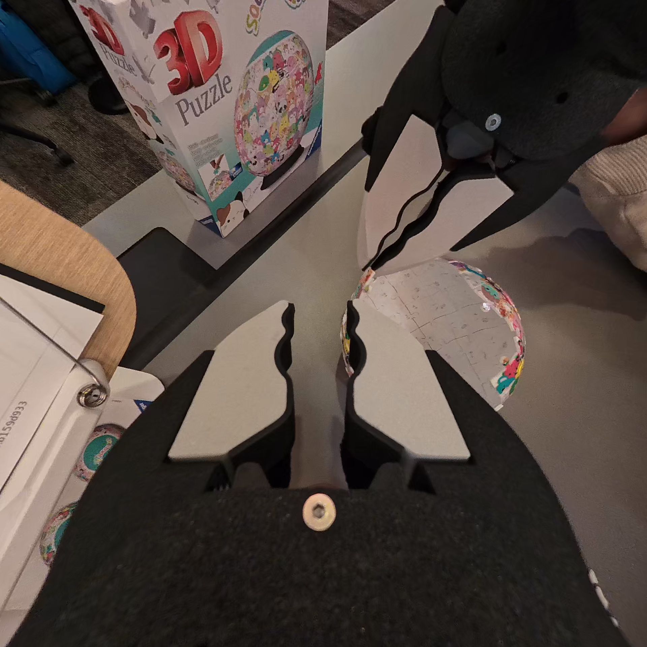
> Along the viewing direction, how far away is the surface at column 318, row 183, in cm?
around 34.8 cm
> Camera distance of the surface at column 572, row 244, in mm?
around 335 mm
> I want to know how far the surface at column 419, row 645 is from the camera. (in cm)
around 3.6 cm
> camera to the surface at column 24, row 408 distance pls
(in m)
around 0.121 m
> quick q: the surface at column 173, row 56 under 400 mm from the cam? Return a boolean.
true
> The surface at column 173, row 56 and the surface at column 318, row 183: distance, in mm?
around 201 mm
